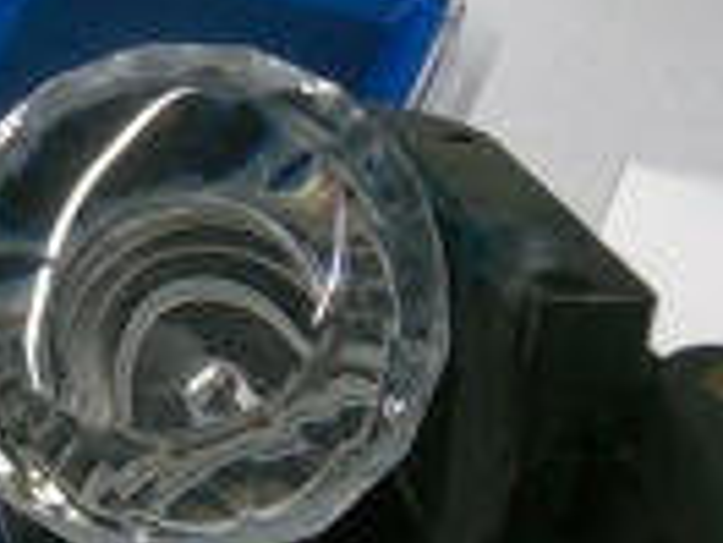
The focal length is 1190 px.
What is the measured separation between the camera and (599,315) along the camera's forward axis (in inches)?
3.37

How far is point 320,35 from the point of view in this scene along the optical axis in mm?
215

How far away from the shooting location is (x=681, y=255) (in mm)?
213

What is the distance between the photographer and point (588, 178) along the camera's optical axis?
220mm

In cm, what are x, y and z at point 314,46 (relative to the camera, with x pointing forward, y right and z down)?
(21.3, -0.9, -4.0)

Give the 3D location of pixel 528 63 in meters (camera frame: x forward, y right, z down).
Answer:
(0.229, 0.029, -0.038)

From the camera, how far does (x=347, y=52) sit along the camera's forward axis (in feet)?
0.699

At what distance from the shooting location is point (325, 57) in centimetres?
21.2

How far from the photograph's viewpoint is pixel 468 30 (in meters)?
0.233

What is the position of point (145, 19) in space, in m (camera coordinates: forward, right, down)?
(0.216, -0.040, -0.046)

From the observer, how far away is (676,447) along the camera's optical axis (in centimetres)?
8.2

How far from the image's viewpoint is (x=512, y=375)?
8.7 cm
